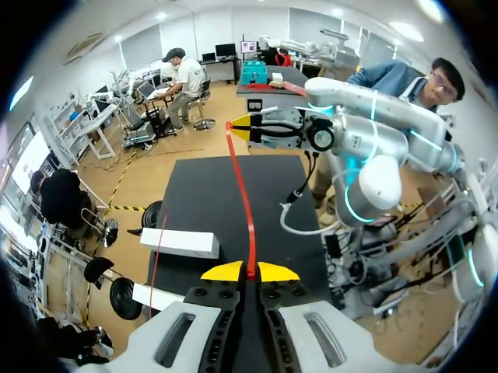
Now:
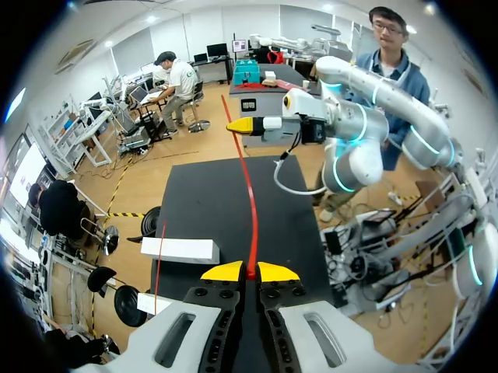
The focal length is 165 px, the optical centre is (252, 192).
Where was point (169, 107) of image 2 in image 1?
[175, 104]
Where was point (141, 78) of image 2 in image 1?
[148, 74]
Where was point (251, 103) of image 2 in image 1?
[257, 104]
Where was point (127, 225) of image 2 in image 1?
[127, 218]
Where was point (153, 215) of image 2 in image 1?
[154, 209]
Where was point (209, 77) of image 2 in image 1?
[217, 76]
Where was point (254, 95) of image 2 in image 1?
[260, 96]
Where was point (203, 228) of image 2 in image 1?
[204, 223]
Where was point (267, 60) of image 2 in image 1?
[275, 62]
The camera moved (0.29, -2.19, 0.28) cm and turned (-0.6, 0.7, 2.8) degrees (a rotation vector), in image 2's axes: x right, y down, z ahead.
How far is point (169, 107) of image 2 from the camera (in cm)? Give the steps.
Match in image 1: (175, 104)
Lens distortion: too large to triangulate
Depth ~ 184.1 cm
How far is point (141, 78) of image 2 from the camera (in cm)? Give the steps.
Match in image 1: (148, 74)
Lens distortion: too large to triangulate
Depth ~ 335.5 cm
